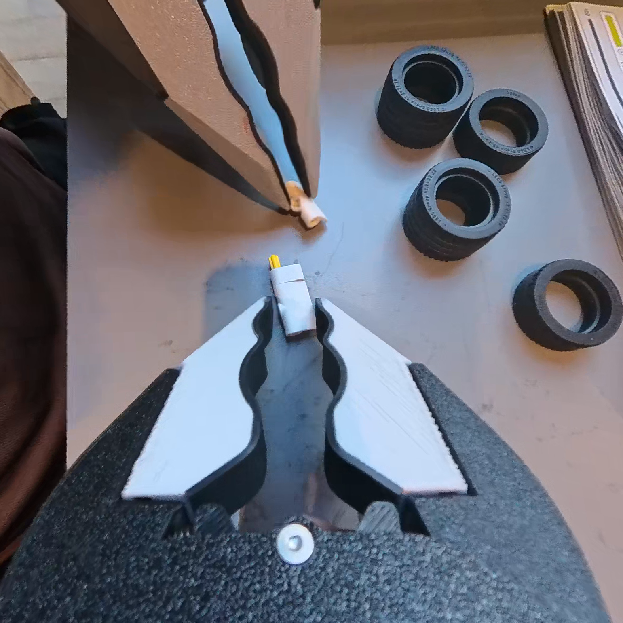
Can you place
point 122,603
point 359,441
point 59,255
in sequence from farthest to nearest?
point 59,255 → point 359,441 → point 122,603

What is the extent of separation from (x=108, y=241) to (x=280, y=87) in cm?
10.4

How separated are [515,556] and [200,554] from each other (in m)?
0.051

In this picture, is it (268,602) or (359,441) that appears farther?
(359,441)

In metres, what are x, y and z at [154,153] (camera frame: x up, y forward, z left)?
(0.082, 0.174, 0.083)

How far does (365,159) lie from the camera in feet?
0.606

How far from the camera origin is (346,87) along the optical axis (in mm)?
197

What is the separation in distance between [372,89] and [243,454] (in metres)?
0.210

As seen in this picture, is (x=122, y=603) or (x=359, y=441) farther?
(x=359, y=441)

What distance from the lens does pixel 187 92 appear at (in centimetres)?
12.0

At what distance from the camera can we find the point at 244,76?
0.193 metres

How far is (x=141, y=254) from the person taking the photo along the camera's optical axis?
15.7 cm

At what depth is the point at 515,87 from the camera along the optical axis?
0.682 ft

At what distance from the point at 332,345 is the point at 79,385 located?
116 millimetres

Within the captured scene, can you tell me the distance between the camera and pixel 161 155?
0.570 ft

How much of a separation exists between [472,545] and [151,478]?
0.198ft

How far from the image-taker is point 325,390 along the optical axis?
0.147 m

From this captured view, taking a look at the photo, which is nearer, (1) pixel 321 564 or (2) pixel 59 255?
(1) pixel 321 564

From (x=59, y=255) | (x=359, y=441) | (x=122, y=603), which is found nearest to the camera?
(x=122, y=603)

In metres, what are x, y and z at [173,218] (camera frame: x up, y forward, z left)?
(0.046, 0.164, 0.070)

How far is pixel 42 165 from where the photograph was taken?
0.864 ft

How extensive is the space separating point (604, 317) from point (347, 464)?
0.521 feet

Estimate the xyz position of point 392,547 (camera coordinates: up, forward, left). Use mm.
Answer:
(-37, 49, -13)
